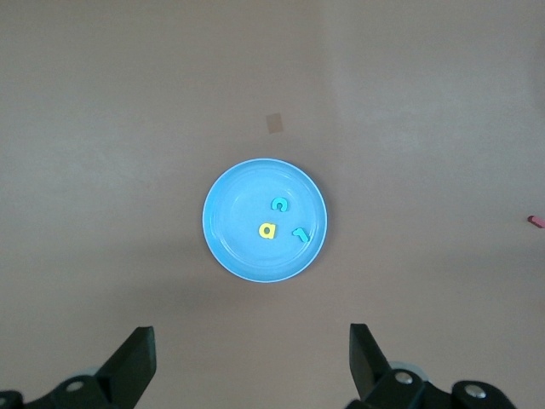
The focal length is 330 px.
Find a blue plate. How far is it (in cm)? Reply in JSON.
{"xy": [264, 213], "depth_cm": 54.1}
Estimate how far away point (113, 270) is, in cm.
57.0
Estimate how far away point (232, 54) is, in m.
0.52
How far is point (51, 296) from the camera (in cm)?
58.1
